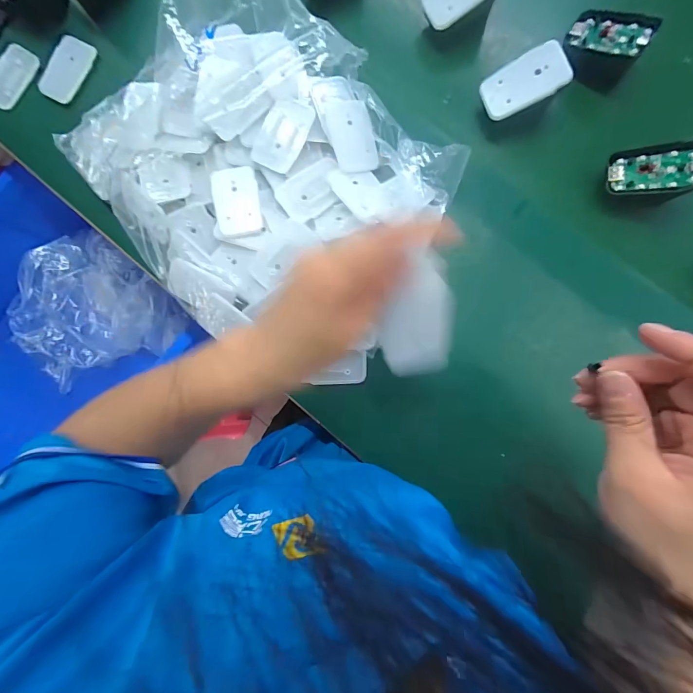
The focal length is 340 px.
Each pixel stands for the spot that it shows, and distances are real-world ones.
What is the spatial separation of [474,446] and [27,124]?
596 millimetres

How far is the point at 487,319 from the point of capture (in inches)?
13.18

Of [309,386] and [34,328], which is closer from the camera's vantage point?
[309,386]

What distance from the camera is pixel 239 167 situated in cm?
33.7

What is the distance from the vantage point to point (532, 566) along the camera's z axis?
0.287m

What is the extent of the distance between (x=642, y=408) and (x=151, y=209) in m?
0.403

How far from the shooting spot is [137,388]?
10.28 inches

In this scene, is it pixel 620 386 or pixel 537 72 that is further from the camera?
pixel 537 72

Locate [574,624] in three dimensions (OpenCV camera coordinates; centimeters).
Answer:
(17.5, 21.3, 26.4)

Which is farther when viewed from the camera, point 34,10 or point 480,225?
point 34,10

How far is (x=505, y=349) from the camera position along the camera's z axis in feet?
1.098

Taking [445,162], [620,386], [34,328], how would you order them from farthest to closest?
[34,328] → [445,162] → [620,386]

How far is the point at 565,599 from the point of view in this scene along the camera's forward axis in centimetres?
27.3

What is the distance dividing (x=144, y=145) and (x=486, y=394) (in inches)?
15.92

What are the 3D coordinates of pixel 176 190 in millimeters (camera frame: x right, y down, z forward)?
(-170, -157, 344)

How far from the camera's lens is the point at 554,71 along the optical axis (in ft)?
0.986

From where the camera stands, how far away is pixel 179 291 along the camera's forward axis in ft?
1.088

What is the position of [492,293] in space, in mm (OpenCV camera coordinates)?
(143, -52, 336)

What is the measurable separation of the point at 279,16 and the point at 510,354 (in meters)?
0.367

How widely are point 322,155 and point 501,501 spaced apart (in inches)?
14.50

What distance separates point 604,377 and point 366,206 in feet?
0.751

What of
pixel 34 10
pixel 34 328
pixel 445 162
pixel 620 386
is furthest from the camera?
pixel 34 328

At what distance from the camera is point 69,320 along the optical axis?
1.816 feet
